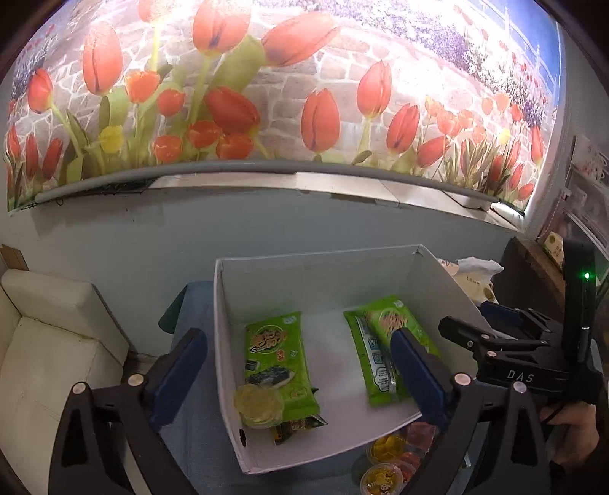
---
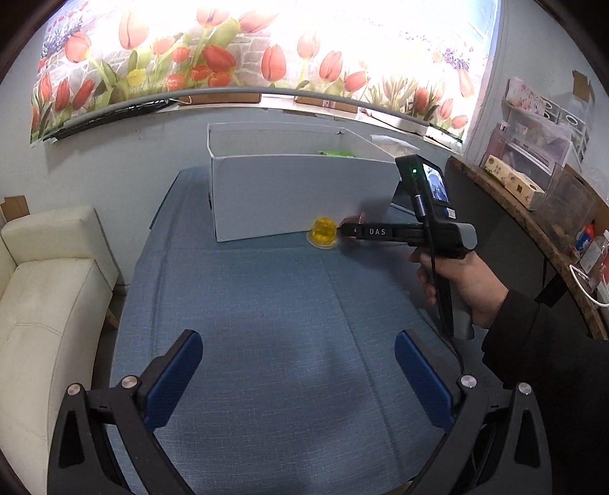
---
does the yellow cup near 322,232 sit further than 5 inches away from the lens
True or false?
True
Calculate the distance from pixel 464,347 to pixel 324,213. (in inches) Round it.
About 11 inches
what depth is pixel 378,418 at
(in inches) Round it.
About 7 inches
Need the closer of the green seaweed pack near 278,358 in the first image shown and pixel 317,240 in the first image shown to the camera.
The green seaweed pack near 278,358 in the first image shown
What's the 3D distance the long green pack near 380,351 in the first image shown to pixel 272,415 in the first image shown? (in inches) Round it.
About 7 inches
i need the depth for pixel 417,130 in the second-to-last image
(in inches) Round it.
About 13 inches
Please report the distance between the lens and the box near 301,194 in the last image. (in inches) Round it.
About 12 inches
